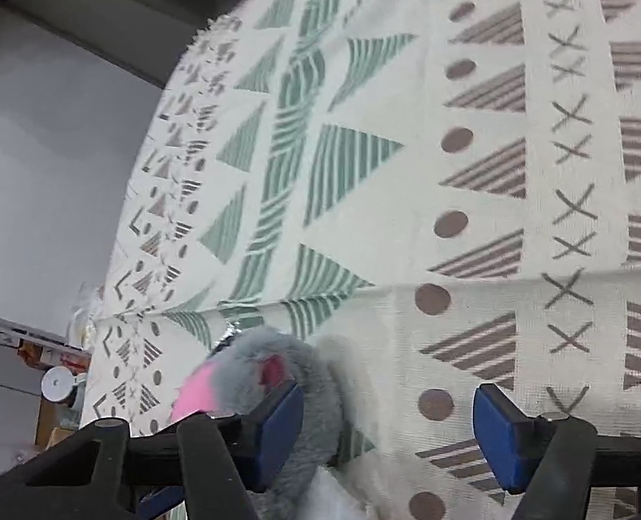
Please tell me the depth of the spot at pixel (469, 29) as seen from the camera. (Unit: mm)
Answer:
259 millimetres.
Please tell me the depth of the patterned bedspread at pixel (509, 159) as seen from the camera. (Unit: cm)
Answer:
21.7 centimetres.
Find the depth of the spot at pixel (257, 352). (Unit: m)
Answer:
0.215 metres.
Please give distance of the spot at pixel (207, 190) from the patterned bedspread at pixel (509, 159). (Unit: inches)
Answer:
12.8 inches.
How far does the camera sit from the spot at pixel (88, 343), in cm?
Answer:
129.0 centimetres.
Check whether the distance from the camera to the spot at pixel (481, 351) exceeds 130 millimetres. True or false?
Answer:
True.
